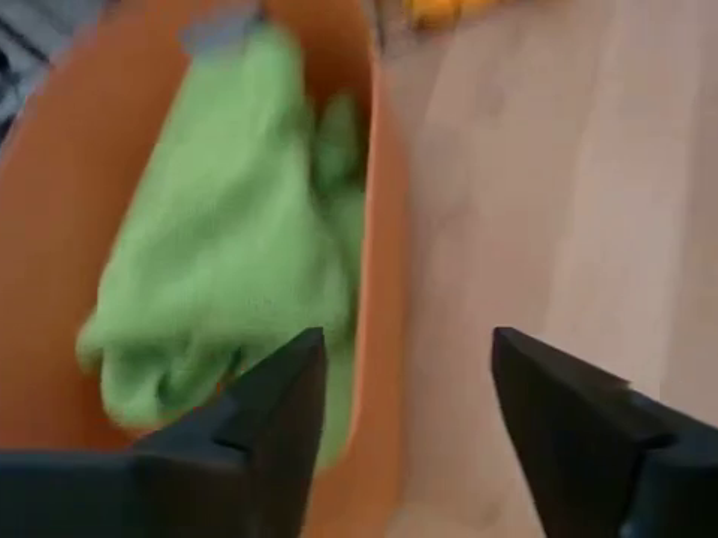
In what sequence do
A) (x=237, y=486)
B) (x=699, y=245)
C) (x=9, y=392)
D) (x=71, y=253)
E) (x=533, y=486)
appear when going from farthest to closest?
(x=71, y=253) → (x=9, y=392) → (x=699, y=245) → (x=533, y=486) → (x=237, y=486)

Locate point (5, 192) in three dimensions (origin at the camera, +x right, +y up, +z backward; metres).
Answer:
(-0.183, 0.040, -0.251)

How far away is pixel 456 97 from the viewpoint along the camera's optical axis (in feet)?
0.99

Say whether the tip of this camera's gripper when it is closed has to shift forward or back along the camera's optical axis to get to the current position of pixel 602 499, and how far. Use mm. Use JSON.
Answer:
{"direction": "back", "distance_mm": 45}

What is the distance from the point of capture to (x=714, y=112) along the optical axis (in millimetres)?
225

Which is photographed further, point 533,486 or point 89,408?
point 89,408

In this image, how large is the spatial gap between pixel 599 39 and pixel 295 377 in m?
0.28

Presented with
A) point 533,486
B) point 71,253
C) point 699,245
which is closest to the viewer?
point 533,486

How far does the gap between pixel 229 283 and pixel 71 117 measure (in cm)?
17.4

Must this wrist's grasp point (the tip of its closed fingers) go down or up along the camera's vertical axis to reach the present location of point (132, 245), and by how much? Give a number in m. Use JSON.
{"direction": "up", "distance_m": 0.030}

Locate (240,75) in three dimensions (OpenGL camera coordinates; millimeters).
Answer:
(-58, 94, -235)

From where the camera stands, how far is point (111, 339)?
0.21m

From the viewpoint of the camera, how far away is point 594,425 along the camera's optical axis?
6.5 cm

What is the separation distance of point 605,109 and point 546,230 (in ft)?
0.25

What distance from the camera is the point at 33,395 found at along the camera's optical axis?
24.9cm

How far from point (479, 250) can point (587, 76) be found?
0.12 meters

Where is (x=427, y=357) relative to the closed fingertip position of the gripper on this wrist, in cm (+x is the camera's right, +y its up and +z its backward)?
(2.2, -2.3, -12.6)

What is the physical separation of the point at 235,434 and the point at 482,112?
26.7 centimetres

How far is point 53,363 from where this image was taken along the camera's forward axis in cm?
26.0

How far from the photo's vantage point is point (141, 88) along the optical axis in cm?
30.3

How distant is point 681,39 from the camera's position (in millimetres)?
249

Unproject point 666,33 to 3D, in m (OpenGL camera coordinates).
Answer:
(0.164, 0.126, -0.255)

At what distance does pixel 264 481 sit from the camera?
0.213 ft

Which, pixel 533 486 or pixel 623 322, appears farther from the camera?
pixel 623 322

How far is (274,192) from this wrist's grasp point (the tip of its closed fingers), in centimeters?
12.0

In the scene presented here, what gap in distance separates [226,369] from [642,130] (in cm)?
22.7

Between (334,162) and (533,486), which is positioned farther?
(334,162)
